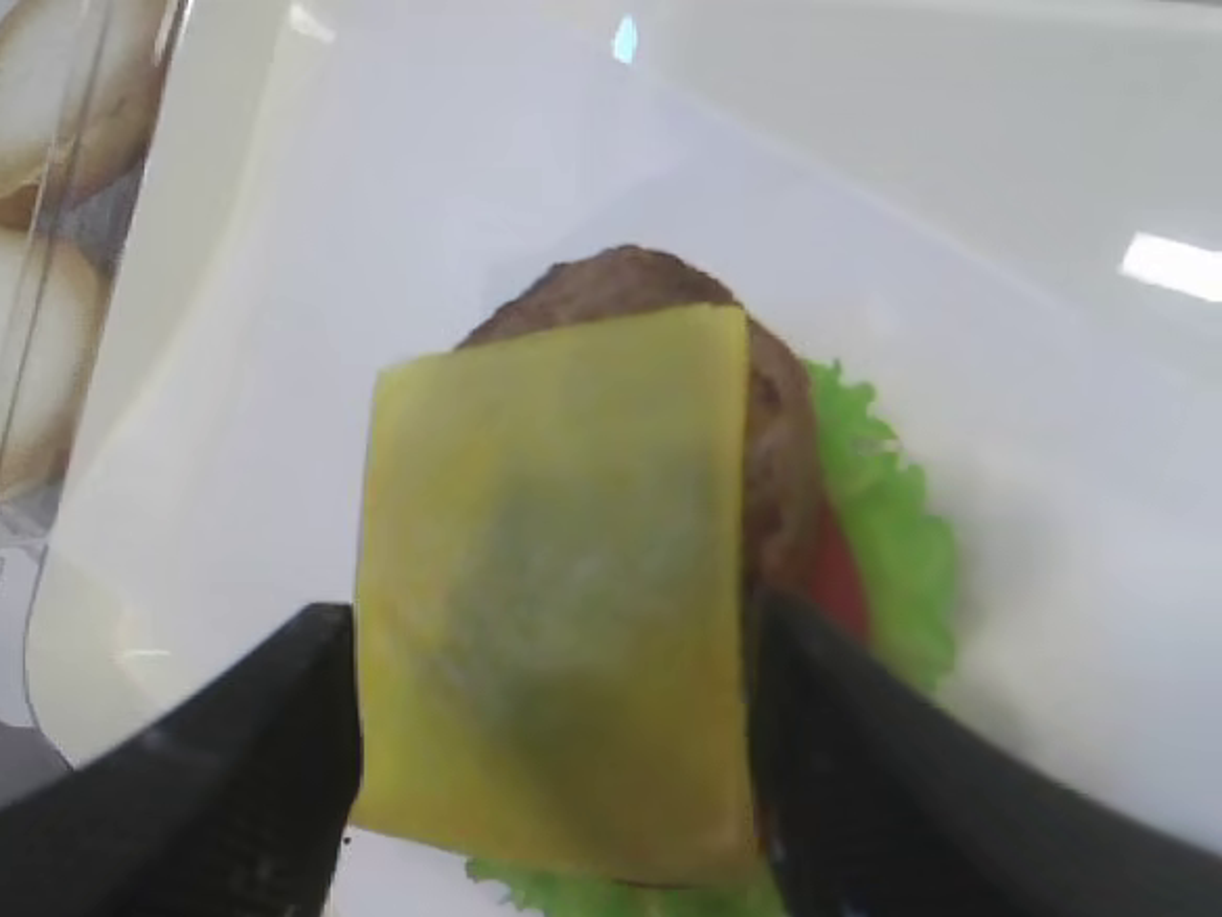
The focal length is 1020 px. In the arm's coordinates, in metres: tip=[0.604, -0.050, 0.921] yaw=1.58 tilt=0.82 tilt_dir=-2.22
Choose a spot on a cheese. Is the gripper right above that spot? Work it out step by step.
Cheese: at (553, 608)
Going straight down, the gripper lands at: (707, 659)
Gap right in the image ≈ -0.027 m
Gap up in the image ≈ 0.006 m
Image right, in the arm's axes = (cos(yaw), sin(yaw)) = (cos(1.58), sin(1.58)) = (-0.009, 1.000)
Image up, in the arm's axes = (-sin(yaw), cos(yaw)) = (-1.000, -0.009)
Move = gap right × image right + gap up × image up = -0.027 × (-0.009, 1.000) + 0.006 × (-1.000, -0.009) = (-0.006, -0.027) m
Goal = tip + move = (0.604, -0.050) + (-0.006, -0.027) = (0.598, -0.077) m
Length of the move = √((-0.006)² + (-0.027)²) = 0.028 m
Lined up (within 0.02 m)? 0.028 ≥ 0.02, so no
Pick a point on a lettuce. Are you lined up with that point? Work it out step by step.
Lettuce: at (909, 545)
Going straight down, the gripper lands at: (707, 659)
Gap right in the image ≈ 0.021 m
Gap up in the image ≈ 0.017 m
Image right, in the arm's axes = (cos(yaw), sin(yaw)) = (cos(1.58), sin(1.58)) = (-0.009, 1.000)
Image up, in the arm's axes = (-sin(yaw), cos(yaw)) = (-1.000, -0.009)
Move = gap right × image right + gap up × image up = 0.021 × (-0.009, 1.000) + 0.017 × (-1.000, -0.009) = (-0.017, 0.021) m
Goal = tip + move = (0.604, -0.050) + (-0.017, 0.021) = (0.587, -0.029) m
Length of the move = √((-0.017)² + 0.021²) = 0.027 m
Lined up (within 0.02 m)? 0.027 ≥ 0.02, so no
